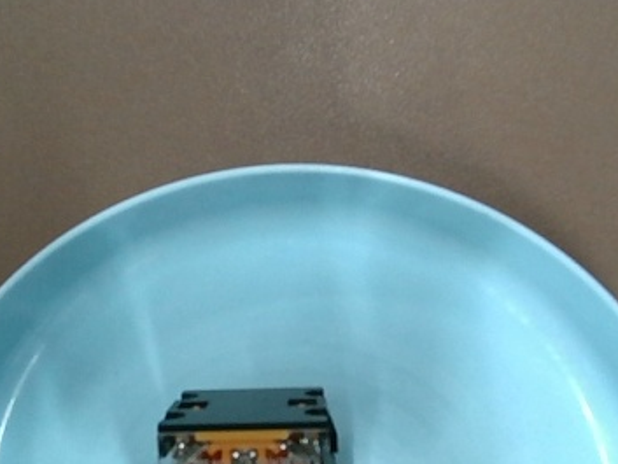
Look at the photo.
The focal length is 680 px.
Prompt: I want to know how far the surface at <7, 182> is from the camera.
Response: 160mm

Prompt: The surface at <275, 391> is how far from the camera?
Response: 155mm

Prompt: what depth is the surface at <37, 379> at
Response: 154mm

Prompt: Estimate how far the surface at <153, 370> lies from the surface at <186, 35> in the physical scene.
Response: 78mm

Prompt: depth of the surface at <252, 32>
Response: 159mm

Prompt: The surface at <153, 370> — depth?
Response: 158mm

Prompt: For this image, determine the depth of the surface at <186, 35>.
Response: 159mm

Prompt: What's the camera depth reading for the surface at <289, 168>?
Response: 144mm

